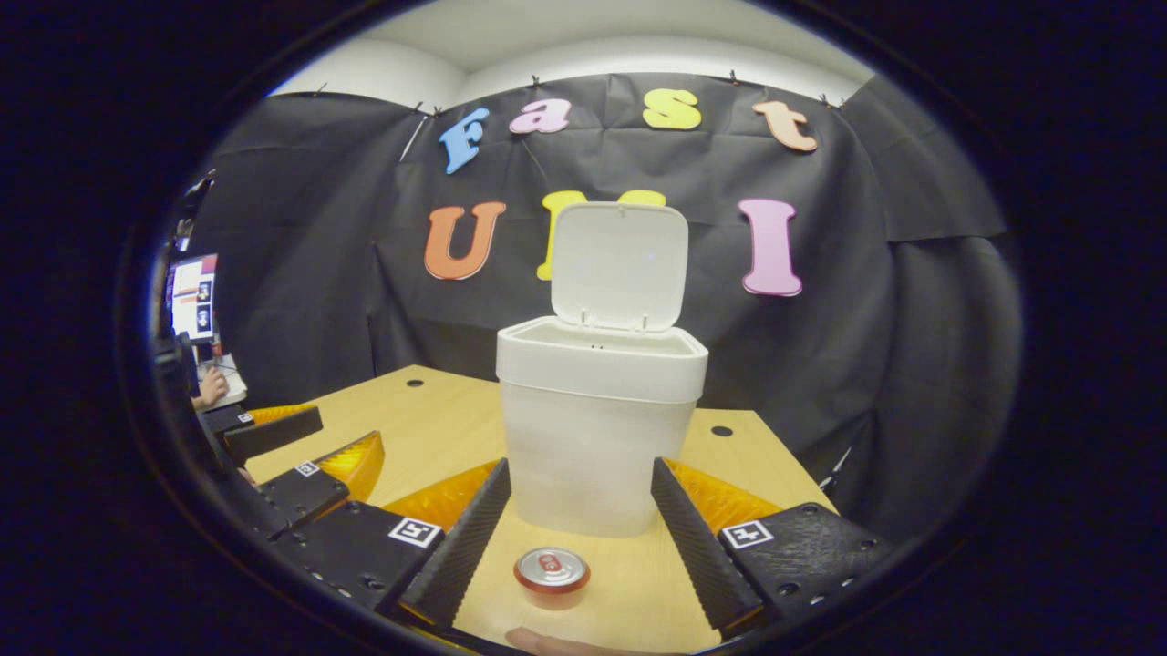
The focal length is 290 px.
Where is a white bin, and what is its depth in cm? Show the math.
Location: (597, 367)
Opposite edges: (496, 361), (704, 376)
Size in the image = √((704 − 496)² + (376 − 361)²) = 209 px
Actual size ≈ 18.4 cm
Depth = focal length × actual size / size in the image = 290 × 18.4 / 209 = 25.5 cm
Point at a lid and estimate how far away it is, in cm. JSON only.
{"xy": [622, 242], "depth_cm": 38.7}
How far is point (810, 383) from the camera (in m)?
0.634
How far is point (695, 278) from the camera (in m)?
0.694
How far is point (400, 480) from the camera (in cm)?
35.1
